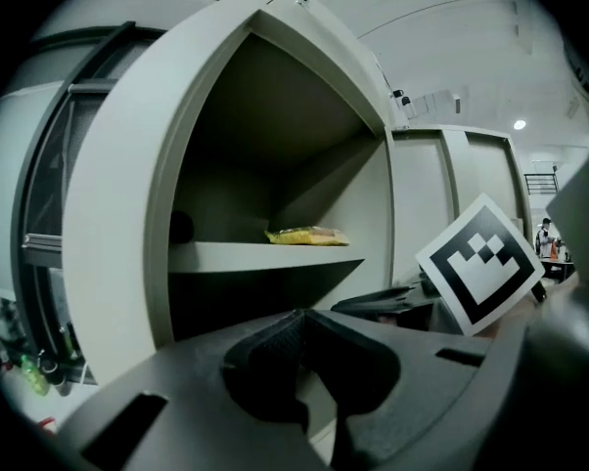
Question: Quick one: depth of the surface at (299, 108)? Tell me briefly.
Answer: Roughly 20.6 cm from the viewpoint.

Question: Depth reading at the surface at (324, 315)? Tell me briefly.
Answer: Looks like 9.3 cm.

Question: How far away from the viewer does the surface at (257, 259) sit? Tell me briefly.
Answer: Close to 11.8 cm.

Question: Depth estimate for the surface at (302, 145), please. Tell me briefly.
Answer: Its depth is about 31.5 cm.

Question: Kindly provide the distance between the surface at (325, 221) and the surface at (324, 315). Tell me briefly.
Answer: Estimated: 24.6 cm.

